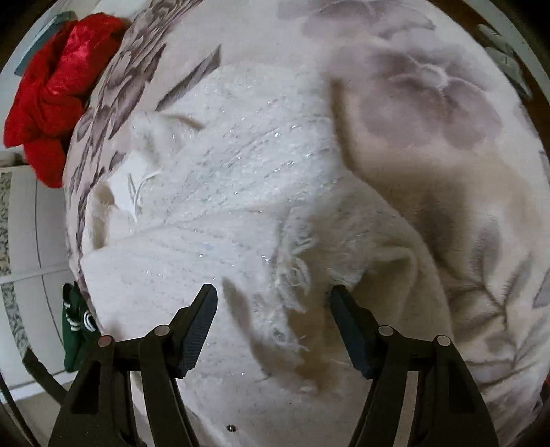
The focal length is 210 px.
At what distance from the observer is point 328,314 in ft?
0.341

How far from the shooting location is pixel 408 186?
0.104 metres

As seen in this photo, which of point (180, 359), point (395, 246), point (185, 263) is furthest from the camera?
point (185, 263)

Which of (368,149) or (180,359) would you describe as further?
(368,149)

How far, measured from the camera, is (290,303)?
0.338ft

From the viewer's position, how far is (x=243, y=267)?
0.379 feet

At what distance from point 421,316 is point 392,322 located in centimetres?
1.9

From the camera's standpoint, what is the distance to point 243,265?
11.6 centimetres

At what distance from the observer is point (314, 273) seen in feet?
0.335

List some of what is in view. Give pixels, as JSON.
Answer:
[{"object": "paper tag", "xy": [132, 179]}, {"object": "green garment", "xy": [74, 330]}]

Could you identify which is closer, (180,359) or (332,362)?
(180,359)

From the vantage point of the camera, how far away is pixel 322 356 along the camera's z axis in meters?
0.100

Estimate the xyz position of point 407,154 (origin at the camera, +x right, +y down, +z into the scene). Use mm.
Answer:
(81, -48, 104)

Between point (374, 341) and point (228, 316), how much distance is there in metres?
0.083

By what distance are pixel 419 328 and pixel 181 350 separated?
0.382ft

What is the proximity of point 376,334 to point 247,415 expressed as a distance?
0.363ft

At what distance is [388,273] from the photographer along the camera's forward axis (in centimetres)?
9.6

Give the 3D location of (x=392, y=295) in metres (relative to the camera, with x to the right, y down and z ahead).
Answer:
(0.061, 0.032, 0.094)
